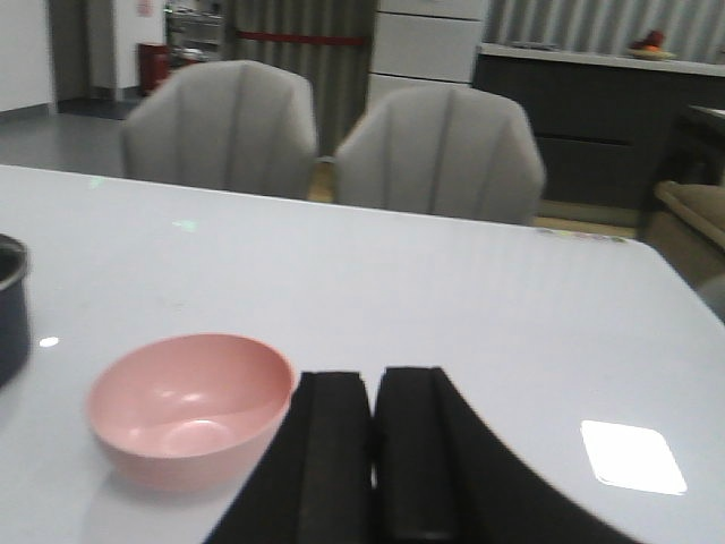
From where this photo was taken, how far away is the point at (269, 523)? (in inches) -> The point at (269, 523) has a depth from the camera of 2.8 in.
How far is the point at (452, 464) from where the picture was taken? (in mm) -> The estimated depth of the point at (452, 464) from the camera is 82 mm.
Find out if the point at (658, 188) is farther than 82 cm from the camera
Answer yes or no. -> Yes.
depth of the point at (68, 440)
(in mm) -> Seen from the camera, the point at (68, 440) lies at a depth of 406 mm.
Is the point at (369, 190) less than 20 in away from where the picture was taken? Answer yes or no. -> No.
